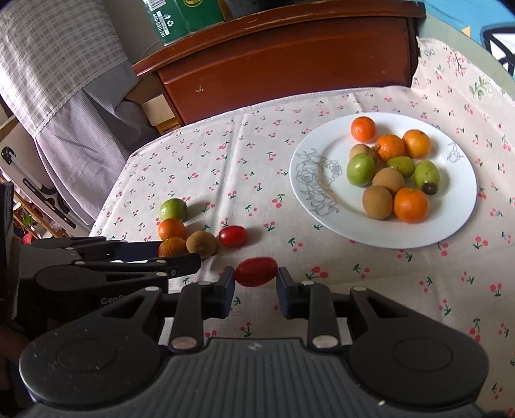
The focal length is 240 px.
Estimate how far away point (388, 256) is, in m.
0.167
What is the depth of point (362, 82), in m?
0.327
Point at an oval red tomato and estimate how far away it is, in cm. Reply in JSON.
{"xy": [254, 272], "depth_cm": 14.0}
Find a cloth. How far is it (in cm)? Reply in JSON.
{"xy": [226, 164], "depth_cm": 31.4}
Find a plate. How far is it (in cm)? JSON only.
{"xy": [322, 189], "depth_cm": 22.3}
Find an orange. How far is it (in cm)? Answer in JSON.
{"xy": [410, 202], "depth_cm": 16.0}
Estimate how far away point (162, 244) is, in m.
0.220
